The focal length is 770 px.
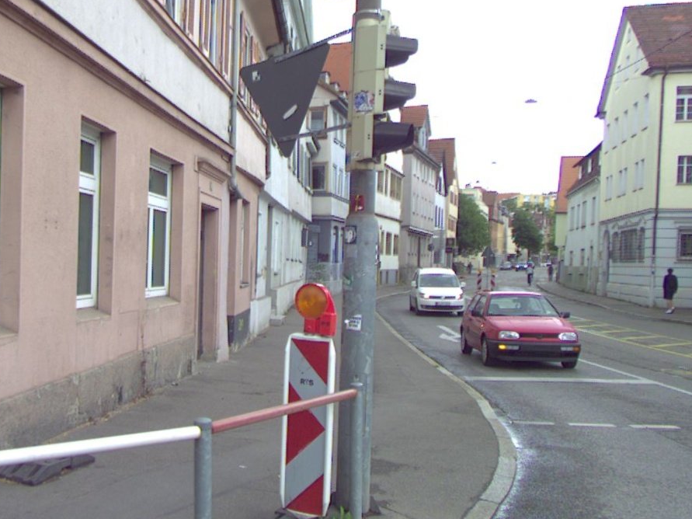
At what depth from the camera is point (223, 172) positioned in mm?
12783

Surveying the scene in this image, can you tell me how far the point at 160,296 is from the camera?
33.3 ft

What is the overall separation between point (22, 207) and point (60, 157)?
800mm

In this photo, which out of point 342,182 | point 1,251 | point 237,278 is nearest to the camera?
point 1,251

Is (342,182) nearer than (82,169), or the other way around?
(82,169)

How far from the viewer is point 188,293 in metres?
10.9

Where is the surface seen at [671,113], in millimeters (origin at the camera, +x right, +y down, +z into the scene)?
(14697, -6546, 40345)

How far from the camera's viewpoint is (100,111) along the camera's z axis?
7.27 meters

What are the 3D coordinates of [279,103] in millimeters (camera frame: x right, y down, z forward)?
(-512, -1123, 5846)

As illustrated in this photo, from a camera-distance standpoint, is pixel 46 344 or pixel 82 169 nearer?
pixel 46 344

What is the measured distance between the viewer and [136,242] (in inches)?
335

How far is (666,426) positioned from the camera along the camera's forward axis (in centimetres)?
939

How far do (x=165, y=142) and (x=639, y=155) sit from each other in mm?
38498

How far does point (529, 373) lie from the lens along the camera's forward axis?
14301mm

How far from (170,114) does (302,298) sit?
2029cm

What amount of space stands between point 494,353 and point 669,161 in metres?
28.2

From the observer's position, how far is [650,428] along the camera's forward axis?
9.10 meters

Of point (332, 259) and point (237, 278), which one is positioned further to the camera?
point (332, 259)

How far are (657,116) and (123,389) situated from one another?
37.5m

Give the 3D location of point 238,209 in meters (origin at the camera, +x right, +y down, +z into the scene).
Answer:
(-2.16, -0.96, 15.33)

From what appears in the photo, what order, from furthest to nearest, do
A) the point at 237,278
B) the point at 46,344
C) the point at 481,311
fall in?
the point at 481,311 → the point at 237,278 → the point at 46,344

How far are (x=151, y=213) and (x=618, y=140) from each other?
43379 millimetres

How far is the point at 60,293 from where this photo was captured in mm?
6442
